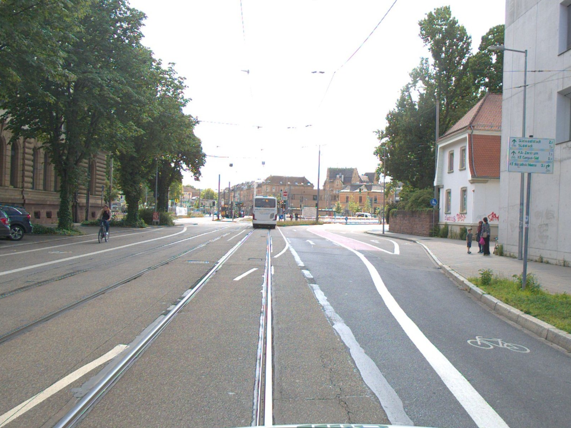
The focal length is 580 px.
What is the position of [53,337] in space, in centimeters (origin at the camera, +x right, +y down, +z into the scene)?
(-276, 140, 700)

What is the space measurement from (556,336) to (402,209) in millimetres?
52757

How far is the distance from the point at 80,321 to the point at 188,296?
114 inches

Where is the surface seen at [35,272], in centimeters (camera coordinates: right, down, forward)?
(-581, 130, 1372)

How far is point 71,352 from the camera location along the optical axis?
633 centimetres

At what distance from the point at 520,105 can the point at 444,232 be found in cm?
2361

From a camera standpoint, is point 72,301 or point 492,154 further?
point 492,154

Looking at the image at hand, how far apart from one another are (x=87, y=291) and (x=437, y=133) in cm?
4616

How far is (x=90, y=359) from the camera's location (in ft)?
20.0

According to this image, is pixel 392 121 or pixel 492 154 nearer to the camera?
pixel 492 154

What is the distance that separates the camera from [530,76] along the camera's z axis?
24293 mm

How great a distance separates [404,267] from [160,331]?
13.6 metres

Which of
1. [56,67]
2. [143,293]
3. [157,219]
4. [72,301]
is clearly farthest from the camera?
[157,219]

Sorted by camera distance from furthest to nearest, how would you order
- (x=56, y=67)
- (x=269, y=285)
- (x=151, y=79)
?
(x=151, y=79)
(x=56, y=67)
(x=269, y=285)

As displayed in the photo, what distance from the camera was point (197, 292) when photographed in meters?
11.5

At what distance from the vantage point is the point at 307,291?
1167 centimetres

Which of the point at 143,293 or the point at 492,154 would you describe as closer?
the point at 143,293

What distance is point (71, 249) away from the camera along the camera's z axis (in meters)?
21.9

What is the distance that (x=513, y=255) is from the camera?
25131 millimetres

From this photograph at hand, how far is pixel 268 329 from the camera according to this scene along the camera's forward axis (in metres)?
8.05

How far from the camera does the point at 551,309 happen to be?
10.0 meters

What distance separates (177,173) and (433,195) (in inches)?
1012

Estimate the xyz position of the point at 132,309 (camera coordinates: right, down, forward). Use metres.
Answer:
(-2.36, 1.41, 9.05)
